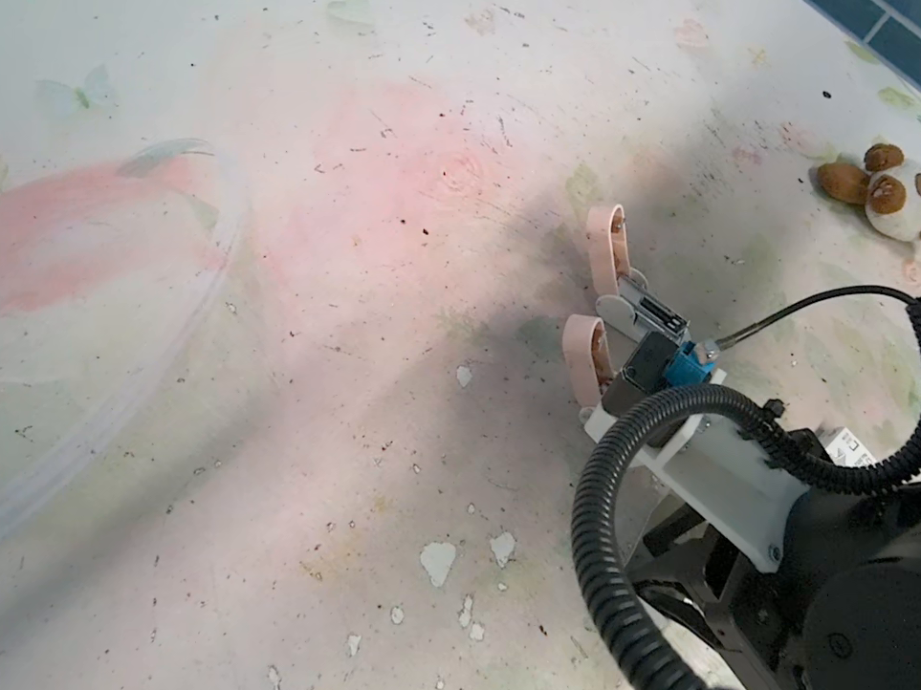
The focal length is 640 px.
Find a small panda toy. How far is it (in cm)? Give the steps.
Location: (907, 198)
Edge pixels: (875, 229), (911, 161)
Span in the image = √((911 - 875)² + (229 - 161)²) = 77 px
Real span ≈ 5.7 cm
Distance from the camera = focal length × real span / span in the image = 640 × 5.7 / 77 = 47.4 cm
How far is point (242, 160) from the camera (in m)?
0.41
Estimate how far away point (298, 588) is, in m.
0.31
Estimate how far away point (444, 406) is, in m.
0.37
